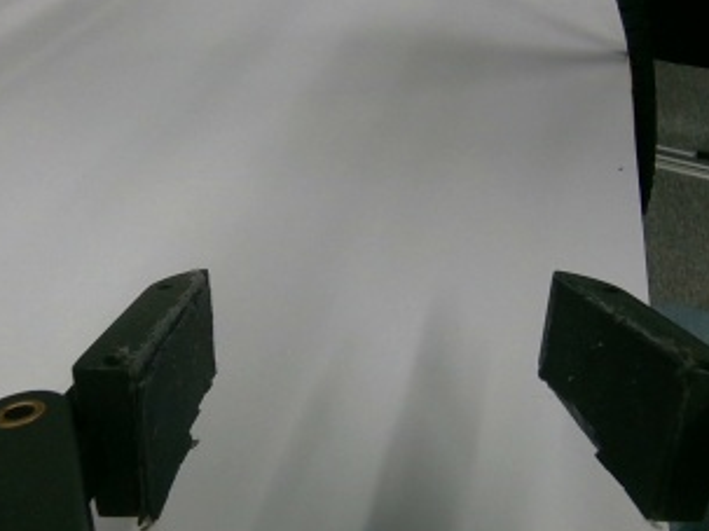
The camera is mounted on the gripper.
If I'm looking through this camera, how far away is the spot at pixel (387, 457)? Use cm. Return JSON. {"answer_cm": 13.1}
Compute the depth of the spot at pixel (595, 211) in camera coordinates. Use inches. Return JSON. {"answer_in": 7.6}
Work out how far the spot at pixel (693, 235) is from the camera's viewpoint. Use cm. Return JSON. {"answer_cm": 105.8}
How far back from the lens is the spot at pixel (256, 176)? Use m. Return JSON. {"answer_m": 0.193}
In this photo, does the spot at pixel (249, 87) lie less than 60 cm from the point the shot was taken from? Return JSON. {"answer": true}
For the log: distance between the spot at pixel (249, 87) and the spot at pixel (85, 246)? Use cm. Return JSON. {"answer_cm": 10.6}
